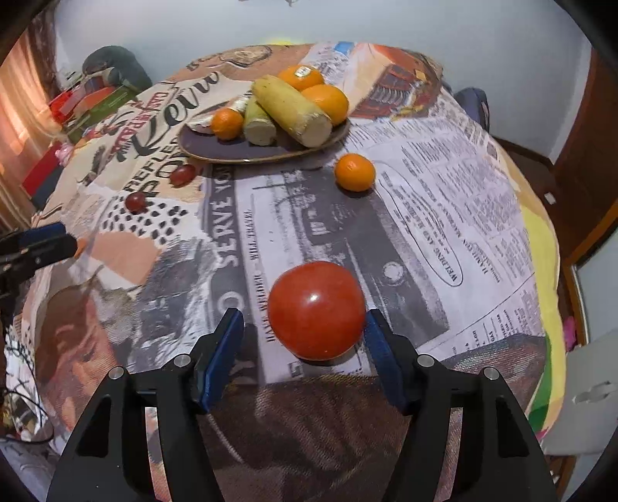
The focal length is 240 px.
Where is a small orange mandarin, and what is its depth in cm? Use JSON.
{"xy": [227, 124], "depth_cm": 21.1}
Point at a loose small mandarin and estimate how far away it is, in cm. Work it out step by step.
Pixel: (354, 172)
Opposite edges: (333, 173), (376, 173)
Apparent size = 376 - 333 = 43 px
Actual size ≈ 3.4 cm
Depth = focal length * actual size / apparent size = 240 * 3.4 / 43 = 19.0 cm
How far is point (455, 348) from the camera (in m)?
0.113
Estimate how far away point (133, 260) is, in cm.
15.8
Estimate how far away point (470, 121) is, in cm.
25.3
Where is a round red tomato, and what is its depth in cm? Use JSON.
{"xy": [317, 309], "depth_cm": 10.1}
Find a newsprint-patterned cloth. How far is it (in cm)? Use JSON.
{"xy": [444, 216], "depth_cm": 16.4}
